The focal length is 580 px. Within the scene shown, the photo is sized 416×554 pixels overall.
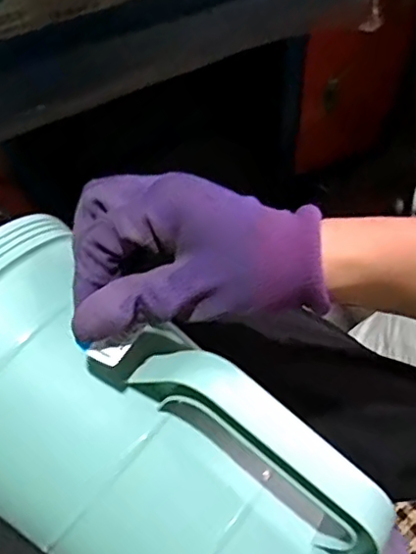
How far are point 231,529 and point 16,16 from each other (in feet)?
1.568

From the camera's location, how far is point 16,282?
34.7 centimetres

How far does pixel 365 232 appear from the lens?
30.0cm

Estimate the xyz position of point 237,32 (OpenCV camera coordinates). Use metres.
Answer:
(0.033, -0.247, 0.617)

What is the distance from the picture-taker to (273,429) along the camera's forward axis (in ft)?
0.956

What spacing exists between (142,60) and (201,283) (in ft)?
1.350

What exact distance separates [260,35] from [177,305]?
43.2 cm

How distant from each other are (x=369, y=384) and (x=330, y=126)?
646 millimetres

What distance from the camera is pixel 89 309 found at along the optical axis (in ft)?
0.928

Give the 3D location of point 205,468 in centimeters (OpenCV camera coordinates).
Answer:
(-0.1, 10.4, 31.0)

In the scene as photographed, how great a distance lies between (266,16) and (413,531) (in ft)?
1.658

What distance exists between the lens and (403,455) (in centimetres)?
40.7

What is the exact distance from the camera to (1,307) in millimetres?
347

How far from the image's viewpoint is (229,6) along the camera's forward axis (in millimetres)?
604

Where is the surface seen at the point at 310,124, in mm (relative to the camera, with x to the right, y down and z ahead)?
(173, -253, 985)

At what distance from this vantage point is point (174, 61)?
0.626m

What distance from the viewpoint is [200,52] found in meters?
0.623
